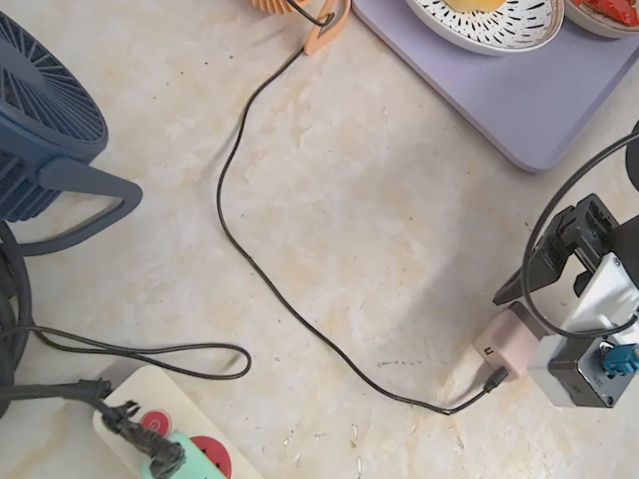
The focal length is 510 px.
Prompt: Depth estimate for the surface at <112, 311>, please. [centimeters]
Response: I'd say 34.4 cm.

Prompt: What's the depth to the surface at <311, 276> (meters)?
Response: About 0.383 m.

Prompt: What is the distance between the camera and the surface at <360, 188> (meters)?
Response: Roughly 0.421 m from the viewpoint.

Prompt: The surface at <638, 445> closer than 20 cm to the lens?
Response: no

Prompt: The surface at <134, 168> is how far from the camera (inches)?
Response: Around 15.2 in.

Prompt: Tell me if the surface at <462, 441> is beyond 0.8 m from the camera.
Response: no

